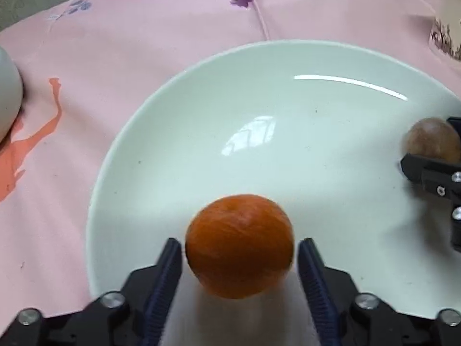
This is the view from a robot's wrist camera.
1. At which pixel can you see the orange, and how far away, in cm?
column 239, row 245, 9.4 cm
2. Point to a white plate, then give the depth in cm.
column 334, row 66, 19.9 cm
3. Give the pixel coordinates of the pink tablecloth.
column 142, row 22
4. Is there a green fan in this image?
No.
